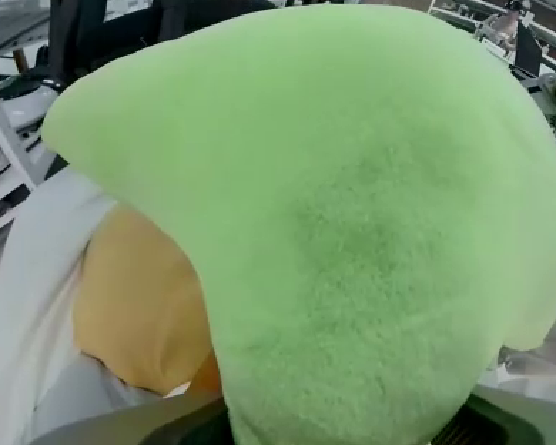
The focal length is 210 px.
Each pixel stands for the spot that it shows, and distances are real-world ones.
Between point 174,256 and point 521,385, the distance is 22.2 in.
The z-distance from the camera to point 174,256 is 10.4 in.
From the look of it, point 156,288 is 9.4 in from the camera.
